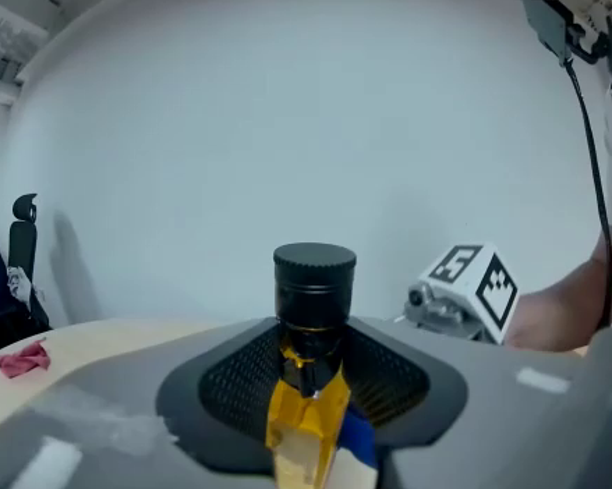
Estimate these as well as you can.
Find the distance between the black cap at (312,279) and the camera. In centimeters, please.
8.5 centimetres.
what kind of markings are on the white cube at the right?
black and white square fiducial markers
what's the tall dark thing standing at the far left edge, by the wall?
a black office chair
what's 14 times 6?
14 times 6 is 84.
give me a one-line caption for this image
A gripper holds a black-capped object upright over a table, with a marker cube and someone's arm off to the right.
